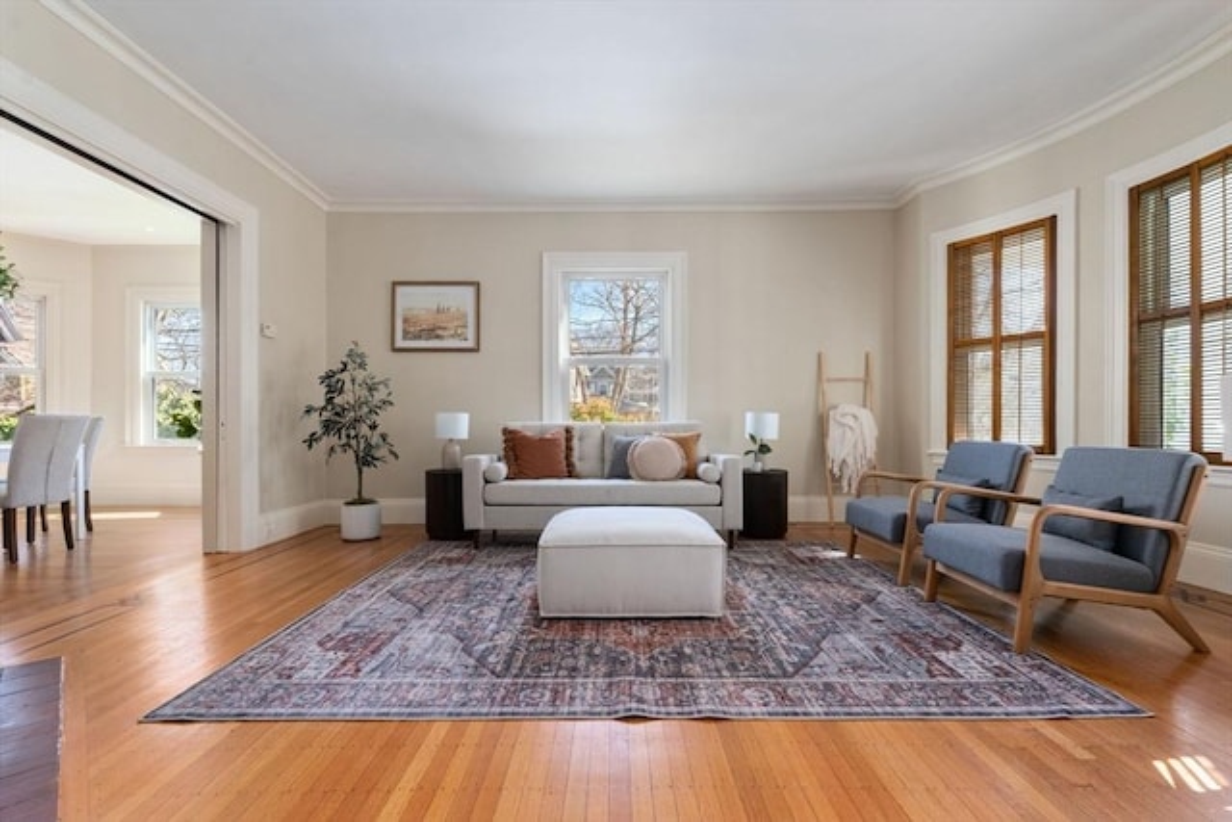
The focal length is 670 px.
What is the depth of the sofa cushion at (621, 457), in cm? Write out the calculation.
Endpoints: (626, 436), (617, 479)
Actual size ≈ 34.7 cm
Size in the image = √((626 − 617)² + (479 − 436)²) = 44 px
Distance = focal length × actual size / size in the image = 670 × 34.7 / 44 = 528.4 cm
